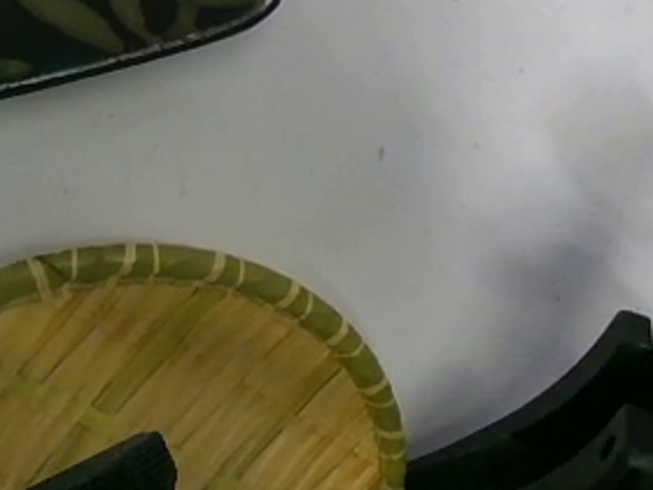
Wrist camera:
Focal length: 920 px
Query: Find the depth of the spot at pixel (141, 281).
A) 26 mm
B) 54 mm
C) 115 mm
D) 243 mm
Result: D
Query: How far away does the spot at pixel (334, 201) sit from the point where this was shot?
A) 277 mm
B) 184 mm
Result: A
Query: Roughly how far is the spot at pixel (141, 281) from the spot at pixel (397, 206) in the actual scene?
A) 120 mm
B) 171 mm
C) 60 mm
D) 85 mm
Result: D
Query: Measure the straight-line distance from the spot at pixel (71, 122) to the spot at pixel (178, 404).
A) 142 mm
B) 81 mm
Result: B
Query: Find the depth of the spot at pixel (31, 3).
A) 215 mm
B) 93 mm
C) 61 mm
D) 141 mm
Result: A
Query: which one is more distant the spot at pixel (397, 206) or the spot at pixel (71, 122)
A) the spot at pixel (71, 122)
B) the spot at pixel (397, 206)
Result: B
